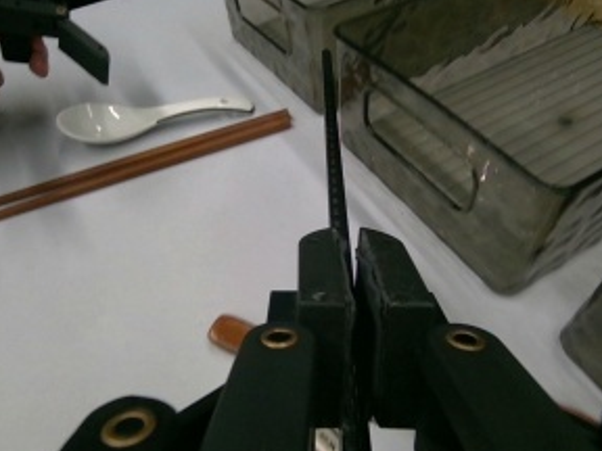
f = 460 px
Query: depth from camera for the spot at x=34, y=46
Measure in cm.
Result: 29.2 cm
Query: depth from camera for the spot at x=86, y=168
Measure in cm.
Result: 31.2 cm
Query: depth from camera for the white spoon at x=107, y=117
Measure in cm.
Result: 32.5 cm
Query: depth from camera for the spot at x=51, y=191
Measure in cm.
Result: 29.7 cm
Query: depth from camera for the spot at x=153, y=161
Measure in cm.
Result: 30.3 cm
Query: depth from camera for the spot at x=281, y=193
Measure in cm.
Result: 27.9 cm
